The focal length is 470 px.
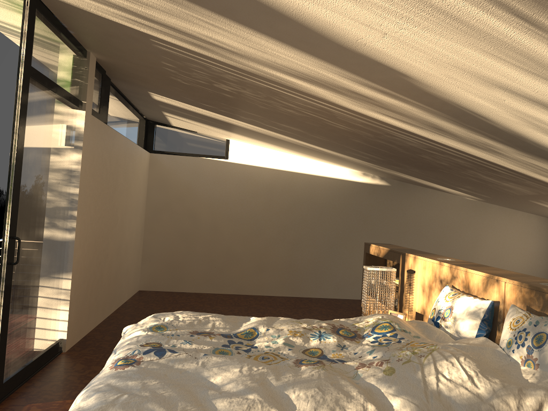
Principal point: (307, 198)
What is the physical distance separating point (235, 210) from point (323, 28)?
482 cm

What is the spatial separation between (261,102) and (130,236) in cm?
280

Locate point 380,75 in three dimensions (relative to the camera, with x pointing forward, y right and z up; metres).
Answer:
(2.94, 0.46, 0.77)

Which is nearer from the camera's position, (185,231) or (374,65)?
(374,65)

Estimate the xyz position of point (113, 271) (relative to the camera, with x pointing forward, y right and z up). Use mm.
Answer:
(5202, -2134, -805)

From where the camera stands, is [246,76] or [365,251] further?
[365,251]

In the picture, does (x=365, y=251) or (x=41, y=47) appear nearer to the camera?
(x=41, y=47)

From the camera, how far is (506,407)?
1.66 m

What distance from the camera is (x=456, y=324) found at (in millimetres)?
2715

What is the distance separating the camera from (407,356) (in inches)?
80.4

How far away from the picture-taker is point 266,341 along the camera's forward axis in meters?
2.46

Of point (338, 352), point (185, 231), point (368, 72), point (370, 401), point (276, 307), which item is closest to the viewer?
point (370, 401)

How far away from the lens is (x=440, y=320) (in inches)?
113

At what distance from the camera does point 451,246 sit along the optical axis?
7500 millimetres

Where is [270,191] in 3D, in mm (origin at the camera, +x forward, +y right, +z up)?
(7091, -548, 98)

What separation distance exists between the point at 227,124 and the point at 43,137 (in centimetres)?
285

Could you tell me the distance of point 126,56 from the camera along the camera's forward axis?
382 cm

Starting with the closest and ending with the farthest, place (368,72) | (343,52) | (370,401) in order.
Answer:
(370,401) < (343,52) < (368,72)

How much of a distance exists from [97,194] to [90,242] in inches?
17.5

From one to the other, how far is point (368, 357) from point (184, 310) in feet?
13.0

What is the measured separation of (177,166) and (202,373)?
5.33m

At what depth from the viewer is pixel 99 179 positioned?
4.44 m

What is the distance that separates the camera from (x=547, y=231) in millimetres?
7756
